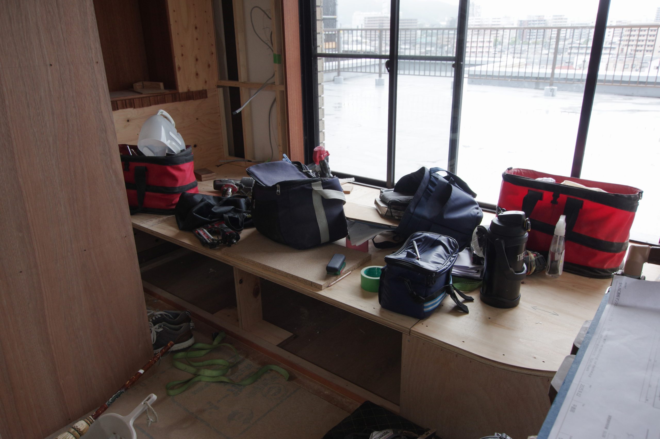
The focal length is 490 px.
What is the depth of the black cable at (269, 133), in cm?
297.3
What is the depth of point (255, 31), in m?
2.74
